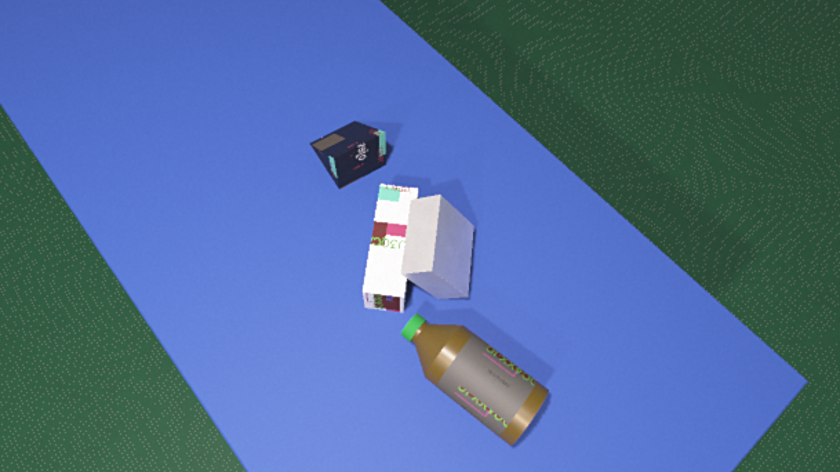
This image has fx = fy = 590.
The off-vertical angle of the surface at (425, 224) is 57 deg.
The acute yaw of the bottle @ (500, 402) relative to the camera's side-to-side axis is 38 deg.
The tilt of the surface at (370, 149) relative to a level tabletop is 89 deg.
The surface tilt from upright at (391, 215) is 90 deg.
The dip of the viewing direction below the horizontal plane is 66 deg.
